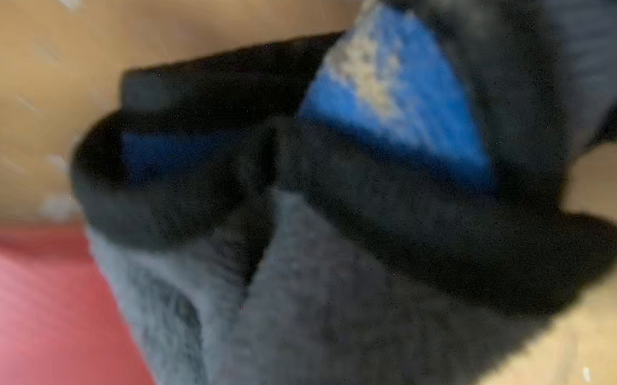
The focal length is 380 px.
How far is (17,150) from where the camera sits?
0.465 ft

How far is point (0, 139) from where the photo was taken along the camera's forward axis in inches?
5.58

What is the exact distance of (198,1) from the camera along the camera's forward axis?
0.388ft

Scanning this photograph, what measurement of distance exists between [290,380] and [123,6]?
126 millimetres

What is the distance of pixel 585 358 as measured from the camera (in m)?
0.130

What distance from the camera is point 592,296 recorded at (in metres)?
0.125

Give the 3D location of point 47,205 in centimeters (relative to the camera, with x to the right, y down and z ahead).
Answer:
(-11.1, 0.5, 14.5)

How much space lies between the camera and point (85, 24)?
4.93 inches

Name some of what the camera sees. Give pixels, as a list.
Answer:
- grey cloth (322,305)

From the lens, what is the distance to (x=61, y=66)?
5.13 inches

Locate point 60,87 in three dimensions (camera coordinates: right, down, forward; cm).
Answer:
(-9.7, -3.8, 13.3)

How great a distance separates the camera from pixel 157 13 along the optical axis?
12.1 centimetres
